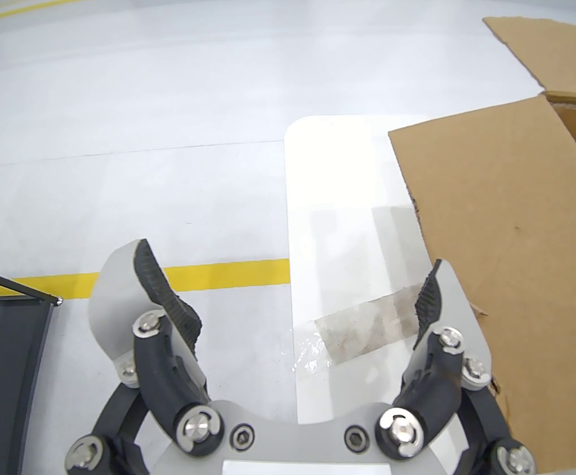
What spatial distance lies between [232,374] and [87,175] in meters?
1.077

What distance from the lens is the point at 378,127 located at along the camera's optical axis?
0.397m

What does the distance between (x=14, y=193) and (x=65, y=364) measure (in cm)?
84.3

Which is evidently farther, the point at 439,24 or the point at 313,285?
the point at 439,24

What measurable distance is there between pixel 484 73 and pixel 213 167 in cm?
160.4

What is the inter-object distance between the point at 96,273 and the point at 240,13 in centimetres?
185.1

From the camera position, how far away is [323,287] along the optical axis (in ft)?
0.940

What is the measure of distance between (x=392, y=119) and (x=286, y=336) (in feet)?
2.307

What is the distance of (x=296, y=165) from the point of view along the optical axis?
0.363 m

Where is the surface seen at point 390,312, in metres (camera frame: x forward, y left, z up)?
(0.276, -0.107, -0.078)

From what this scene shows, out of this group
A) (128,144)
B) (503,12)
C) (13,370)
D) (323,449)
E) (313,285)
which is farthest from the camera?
(503,12)

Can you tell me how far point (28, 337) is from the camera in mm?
856

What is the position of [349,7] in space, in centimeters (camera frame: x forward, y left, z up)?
(180.8, -41.3, 155.8)

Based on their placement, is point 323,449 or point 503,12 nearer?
point 323,449

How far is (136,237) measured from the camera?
1.058 meters

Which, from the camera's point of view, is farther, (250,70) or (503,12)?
(503,12)

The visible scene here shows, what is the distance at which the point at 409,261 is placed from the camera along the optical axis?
11.84 inches

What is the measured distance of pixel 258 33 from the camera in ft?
5.490

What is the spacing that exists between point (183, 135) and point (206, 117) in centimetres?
15.6

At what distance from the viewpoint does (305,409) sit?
9.21 inches

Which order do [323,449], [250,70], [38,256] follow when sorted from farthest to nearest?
[250,70], [38,256], [323,449]

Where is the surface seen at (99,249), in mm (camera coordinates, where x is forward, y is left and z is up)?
(1040, 726, -46)

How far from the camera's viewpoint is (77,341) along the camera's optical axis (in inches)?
35.10
